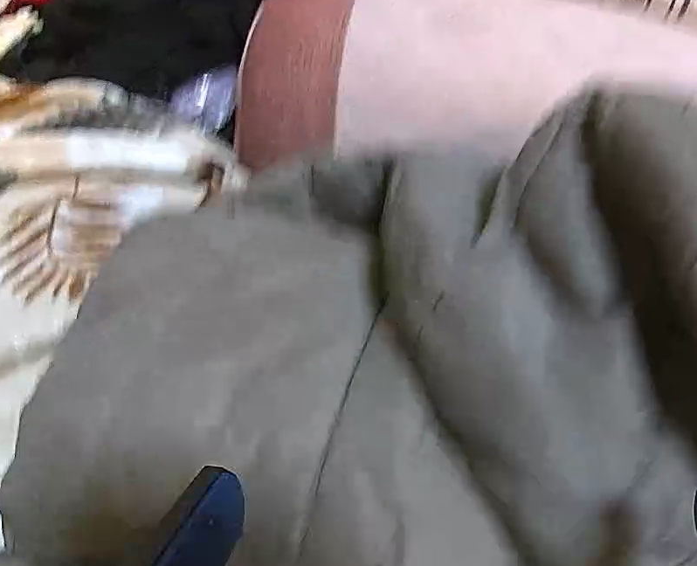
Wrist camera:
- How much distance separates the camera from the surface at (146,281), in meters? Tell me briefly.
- The surface at (146,281) sits 0.218 meters from the camera.
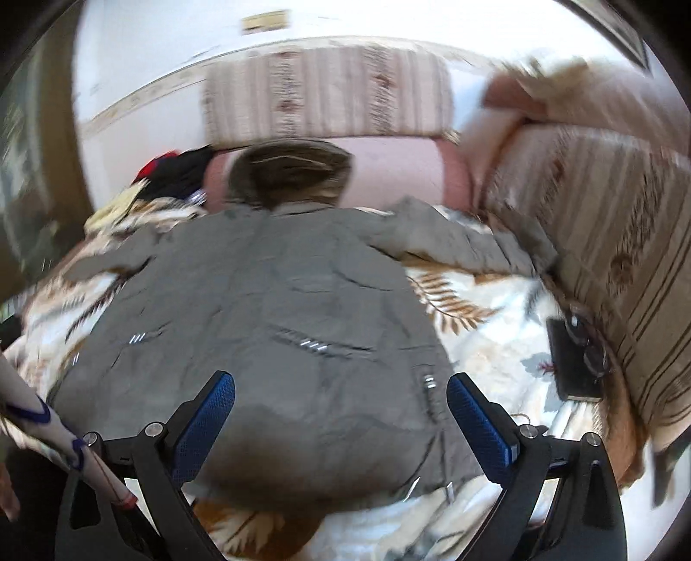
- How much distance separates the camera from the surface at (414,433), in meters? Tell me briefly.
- The surface at (414,433) sits 0.191 meters from the camera.
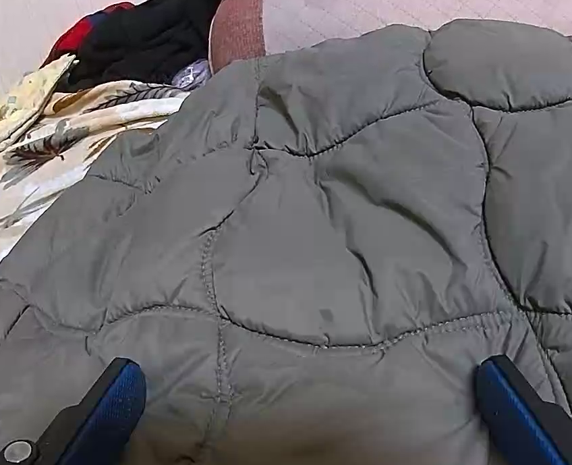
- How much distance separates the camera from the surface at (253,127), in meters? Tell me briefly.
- The surface at (253,127) sits 0.196 meters from the camera.
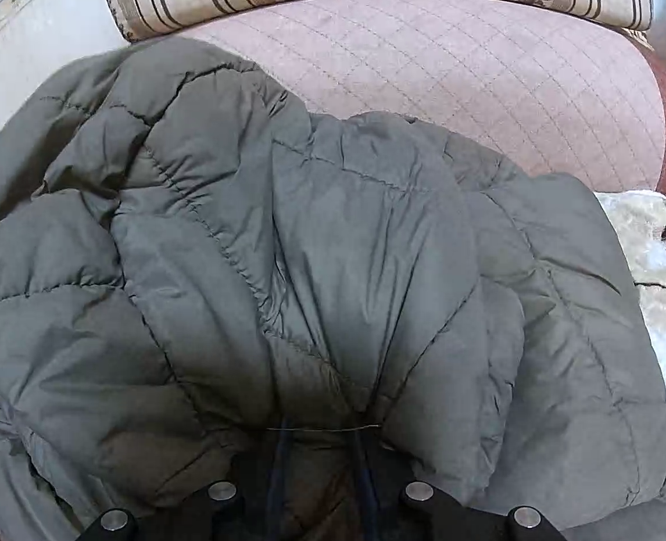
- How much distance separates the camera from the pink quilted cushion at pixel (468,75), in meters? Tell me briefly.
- The pink quilted cushion at pixel (468,75) sits 0.308 meters from the camera.
